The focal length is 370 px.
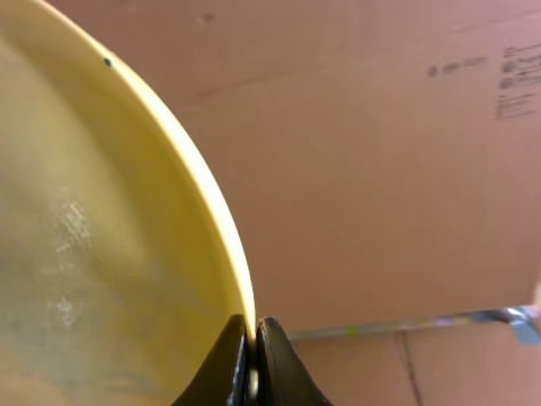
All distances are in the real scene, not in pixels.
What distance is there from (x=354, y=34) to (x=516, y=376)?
0.778 metres

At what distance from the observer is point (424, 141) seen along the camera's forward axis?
1.981 ft

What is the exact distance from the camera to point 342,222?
71.8 cm

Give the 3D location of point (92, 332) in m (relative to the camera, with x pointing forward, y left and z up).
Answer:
(0.132, 0.066, -0.048)

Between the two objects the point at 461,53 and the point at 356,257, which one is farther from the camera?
the point at 356,257

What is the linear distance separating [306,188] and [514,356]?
0.614 metres

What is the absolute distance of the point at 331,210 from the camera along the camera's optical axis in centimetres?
69.6

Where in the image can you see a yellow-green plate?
(42,227)

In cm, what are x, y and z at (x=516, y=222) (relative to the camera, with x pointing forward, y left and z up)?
(72.4, -47.3, -3.8)

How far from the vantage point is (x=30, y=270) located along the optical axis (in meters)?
0.132

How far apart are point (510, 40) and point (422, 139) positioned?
17.1 centimetres

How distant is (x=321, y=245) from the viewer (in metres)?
0.757

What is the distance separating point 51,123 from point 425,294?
896 millimetres

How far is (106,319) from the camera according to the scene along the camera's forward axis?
0.130 metres

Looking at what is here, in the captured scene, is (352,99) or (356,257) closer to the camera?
(352,99)

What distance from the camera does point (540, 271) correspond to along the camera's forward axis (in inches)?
32.27

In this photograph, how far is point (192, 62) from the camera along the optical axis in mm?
509

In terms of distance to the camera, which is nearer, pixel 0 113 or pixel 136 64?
pixel 0 113
